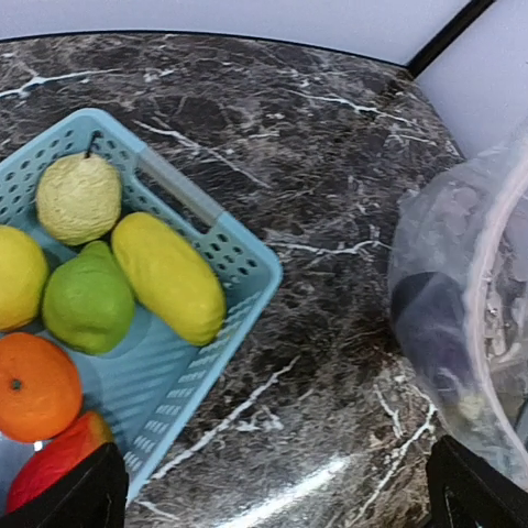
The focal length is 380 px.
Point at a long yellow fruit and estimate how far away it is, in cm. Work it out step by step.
Position in the image: (169, 275)
Endpoints: (117, 224), (220, 328)
Size in pixels = sqrt((220 - 117)**2 + (328 - 224)**2) = 146 px
Real size ~ 11.5 cm
Depth = focal length * real size / size in pixels = 380 * 11.5 / 146 = 29.9 cm
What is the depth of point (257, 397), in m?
0.322
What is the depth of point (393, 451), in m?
0.360
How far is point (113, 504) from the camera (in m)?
0.081
